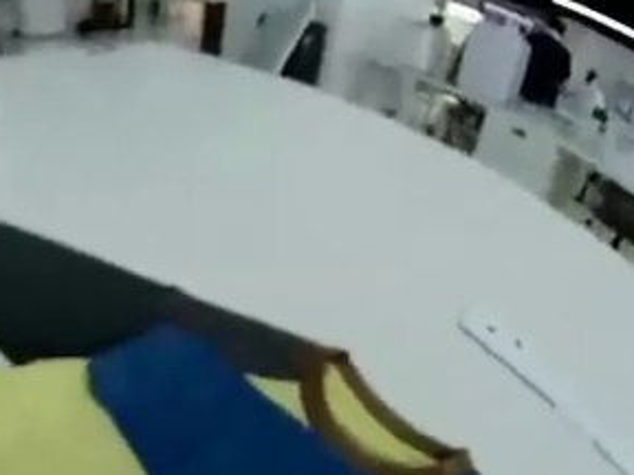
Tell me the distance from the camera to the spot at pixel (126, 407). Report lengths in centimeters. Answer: around 25.9 cm
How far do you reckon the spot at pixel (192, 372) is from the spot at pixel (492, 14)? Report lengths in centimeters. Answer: around 529.6 cm
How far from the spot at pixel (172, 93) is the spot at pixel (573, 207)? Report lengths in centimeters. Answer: around 282.8 cm
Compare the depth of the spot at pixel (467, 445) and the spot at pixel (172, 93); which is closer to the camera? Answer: the spot at pixel (467, 445)
